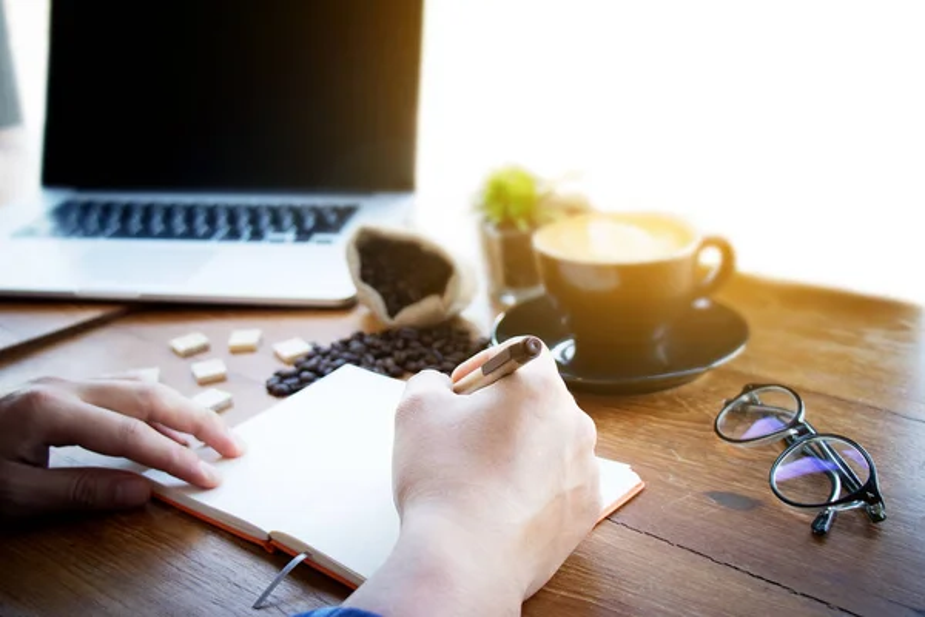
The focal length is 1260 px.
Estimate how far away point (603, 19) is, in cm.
88.7
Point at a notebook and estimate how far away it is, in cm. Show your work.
Location: (316, 477)
Opposite edges: (53, 463), (631, 472)
Apparent span = sqrt((631 - 53)^2 + (472 - 463)^2) = 578 px
True span ≈ 29.6 cm
Depth = focal length * true span / apparent span = 1260 * 29.6 / 578 = 64.5 cm
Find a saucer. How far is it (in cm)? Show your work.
Location: (677, 352)
Opposite edges: (492, 340), (742, 349)
Apparent span = sqrt((742 - 492)^2 + (349 - 340)^2) = 250 px
True span ≈ 15.2 cm
Depth = focal length * true span / apparent span = 1260 * 15.2 / 250 = 76.6 cm
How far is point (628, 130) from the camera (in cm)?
90.8
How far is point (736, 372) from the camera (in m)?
0.747
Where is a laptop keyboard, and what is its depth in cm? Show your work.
Location: (193, 221)
Opposite edges: (20, 233), (347, 221)
Apparent span = sqrt((347 - 20)^2 + (233 - 221)^2) = 327 px
True span ≈ 25.0 cm
Depth = focal length * true span / apparent span = 1260 * 25.0 / 327 = 96.3 cm
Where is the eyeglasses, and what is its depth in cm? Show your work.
Location: (803, 455)
Opposite edges: (733, 398), (882, 520)
Apparent span = sqrt((882 - 733)^2 + (520 - 398)^2) = 193 px
True span ≈ 10.0 cm
Depth = focal length * true span / apparent span = 1260 * 10.0 / 193 = 65.3 cm
